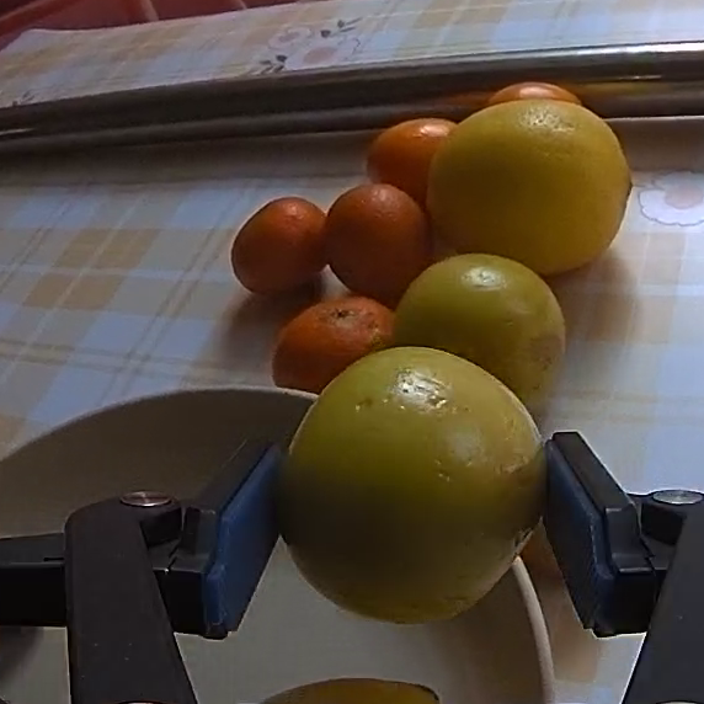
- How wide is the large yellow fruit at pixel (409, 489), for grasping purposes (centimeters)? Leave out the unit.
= 3.7
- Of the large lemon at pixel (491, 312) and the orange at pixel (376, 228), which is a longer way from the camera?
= orange
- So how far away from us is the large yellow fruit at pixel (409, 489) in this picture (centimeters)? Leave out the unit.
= 12.6
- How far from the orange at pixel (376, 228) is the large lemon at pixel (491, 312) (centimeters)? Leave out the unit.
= 6.8
